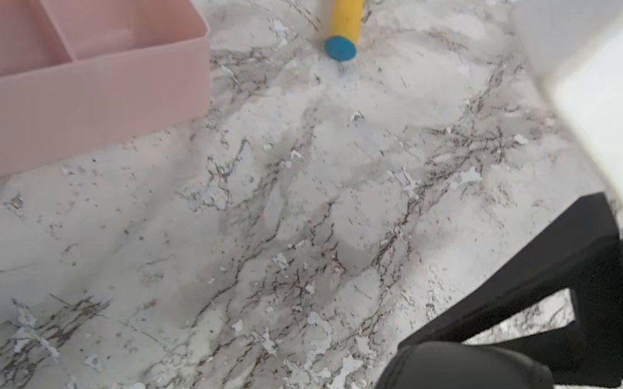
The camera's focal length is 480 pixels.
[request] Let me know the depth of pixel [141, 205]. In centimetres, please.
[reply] About 33.1 centimetres.
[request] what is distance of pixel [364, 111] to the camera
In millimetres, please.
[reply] About 405 millimetres.
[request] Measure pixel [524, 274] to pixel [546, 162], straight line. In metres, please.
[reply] About 0.346 metres.
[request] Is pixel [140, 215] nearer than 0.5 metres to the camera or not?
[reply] Yes.
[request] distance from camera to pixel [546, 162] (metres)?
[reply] About 0.425 metres.
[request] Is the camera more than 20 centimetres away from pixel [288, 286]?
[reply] Yes.
